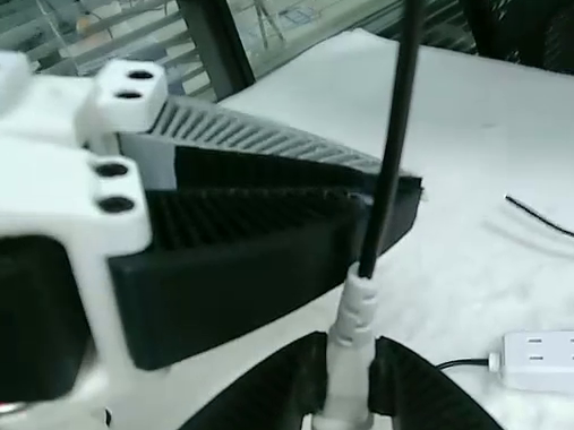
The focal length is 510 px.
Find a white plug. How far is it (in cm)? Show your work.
Location: (539, 361)
Endpoints: (543, 332), (543, 390)
Span in pixels = 390 - 332 = 58 px
Physical span ≈ 3.4 cm
Depth = focal length * physical span / span in pixels = 510 * 3.4 / 58 = 29.9 cm
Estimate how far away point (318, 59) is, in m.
0.727
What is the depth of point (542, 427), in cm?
26.8
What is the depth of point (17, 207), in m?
0.079
